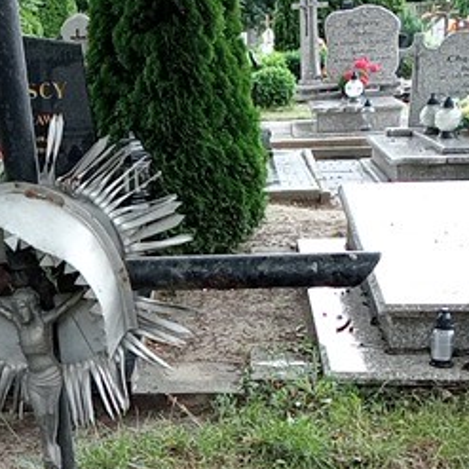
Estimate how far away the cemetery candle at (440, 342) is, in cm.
352.0
